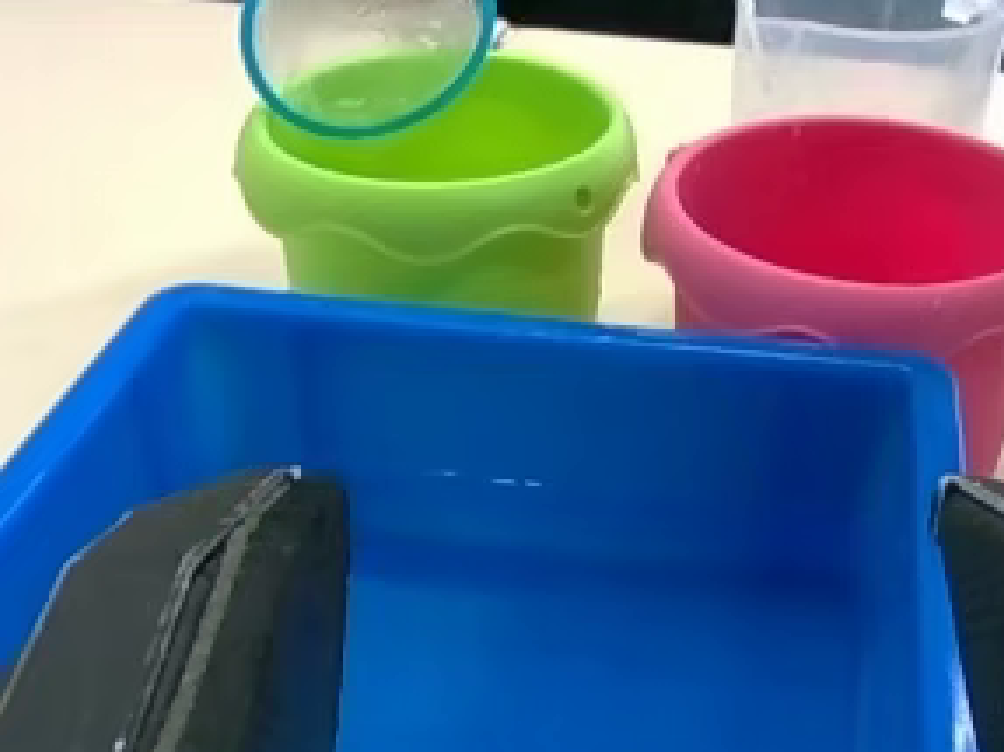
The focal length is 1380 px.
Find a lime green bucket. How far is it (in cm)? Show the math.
Location: (481, 208)
Opposite edges: (236, 158), (622, 195)
Apparent size = sqrt((622 - 236)**2 + (195 - 158)**2) = 388 px
True size ~ 9.9 cm
Distance from the camera = focal length * true size / apparent size = 1380 * 9.9 / 388 = 35.2 cm
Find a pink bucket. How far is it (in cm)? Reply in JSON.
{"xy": [862, 232], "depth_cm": 35.2}
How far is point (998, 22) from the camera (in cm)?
30.8
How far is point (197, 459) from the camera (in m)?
0.325
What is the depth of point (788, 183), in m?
0.345
